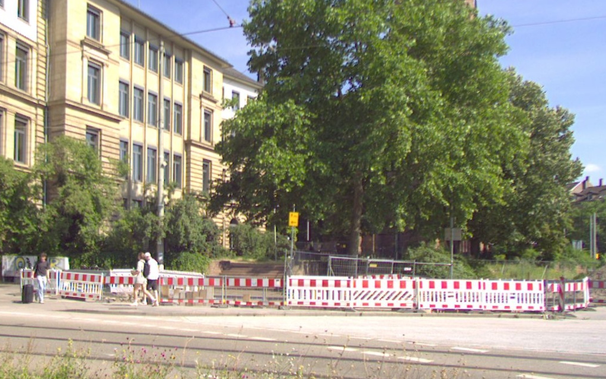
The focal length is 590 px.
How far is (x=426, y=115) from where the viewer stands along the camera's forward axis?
3307cm

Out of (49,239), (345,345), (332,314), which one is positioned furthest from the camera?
(49,239)

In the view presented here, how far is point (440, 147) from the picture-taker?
34.2 m

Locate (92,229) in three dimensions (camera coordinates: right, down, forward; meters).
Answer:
(-10.48, 1.91, 28.36)

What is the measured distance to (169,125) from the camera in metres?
48.5

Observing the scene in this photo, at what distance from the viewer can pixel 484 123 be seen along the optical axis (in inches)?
1401

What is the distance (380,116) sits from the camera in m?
32.7

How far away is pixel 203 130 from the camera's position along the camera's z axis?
52.3 meters

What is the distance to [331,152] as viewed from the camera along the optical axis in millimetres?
33941

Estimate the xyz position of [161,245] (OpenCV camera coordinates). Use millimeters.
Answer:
(-6644, 2546, 27140)

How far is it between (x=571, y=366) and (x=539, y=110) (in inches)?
1479

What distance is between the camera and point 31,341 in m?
9.93

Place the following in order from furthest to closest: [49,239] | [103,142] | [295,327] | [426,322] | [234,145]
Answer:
1. [103,142]
2. [234,145]
3. [49,239]
4. [426,322]
5. [295,327]

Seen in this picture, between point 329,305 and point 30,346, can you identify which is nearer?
point 30,346

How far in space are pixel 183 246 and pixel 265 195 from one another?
8.37m

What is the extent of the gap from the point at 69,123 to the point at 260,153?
526 inches

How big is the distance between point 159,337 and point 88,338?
1.37 meters

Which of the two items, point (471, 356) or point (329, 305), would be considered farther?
point (329, 305)

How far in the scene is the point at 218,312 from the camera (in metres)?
18.2

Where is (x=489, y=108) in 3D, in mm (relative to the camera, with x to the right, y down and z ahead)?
(10781, -4569, 38466)

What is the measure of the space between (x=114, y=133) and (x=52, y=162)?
11.3 metres

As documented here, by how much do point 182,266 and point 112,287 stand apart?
4023 mm
